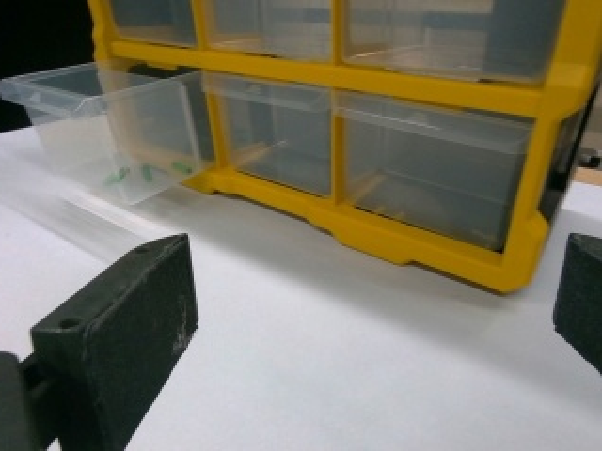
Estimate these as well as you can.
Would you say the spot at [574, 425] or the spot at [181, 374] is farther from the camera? The spot at [181, 374].
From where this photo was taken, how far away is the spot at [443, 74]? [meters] 0.208 m.
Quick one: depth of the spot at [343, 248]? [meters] 0.289 m.
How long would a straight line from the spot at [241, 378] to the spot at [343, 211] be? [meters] 0.134 m.
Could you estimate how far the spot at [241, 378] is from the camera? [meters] 0.197 m.
